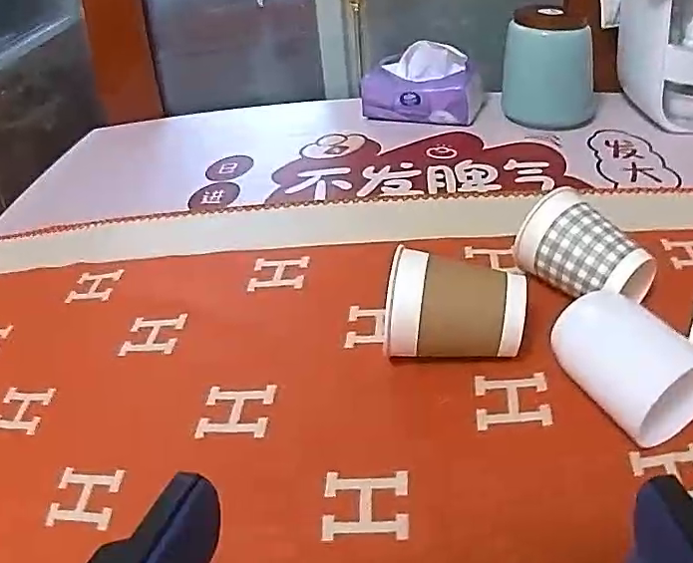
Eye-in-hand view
Estimate how far from the lens the surface at (56, 494) is. Use m. Tell me briefly. Answer: The range from the camera to the surface at (56, 494) is 0.341 m.
Estimate how far from the lens the surface at (79, 440) is. Use m. Tell me briefly. Answer: The range from the camera to the surface at (79, 440) is 0.377 m.
Estimate how far from the lens the surface at (205, 389) is. Use m. Tell me briefly. Answer: The range from the camera to the surface at (205, 389) is 0.404 m.
Estimate how far from the lens the surface at (83, 307) is. Use m. Tell me briefly. Answer: The range from the camera to the surface at (83, 307) is 0.499 m.
Estimate how far from the lens the surface at (283, 217) is. Use m. Tell me briefly. Answer: The range from the camera to the surface at (283, 217) is 0.575 m.
Estimate how far from the lens the surface at (566, 527) is. Use m. Tell me briefly. Answer: The range from the camera to the surface at (566, 527) is 0.286 m.
